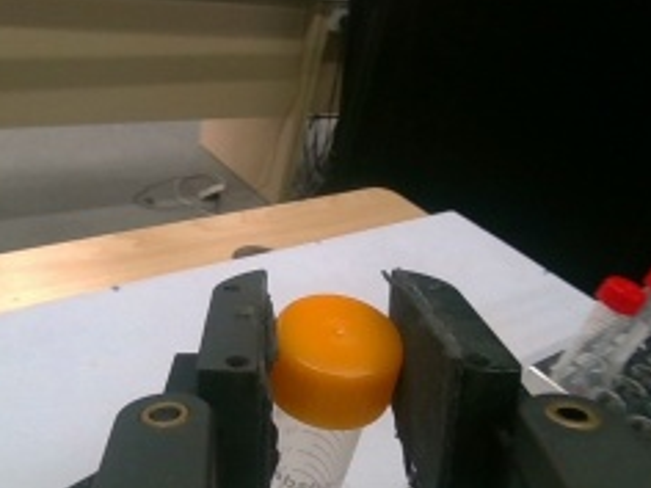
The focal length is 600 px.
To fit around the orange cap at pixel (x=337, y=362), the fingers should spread 20 millimeters.
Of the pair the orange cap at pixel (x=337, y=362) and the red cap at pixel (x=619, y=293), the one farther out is the red cap.
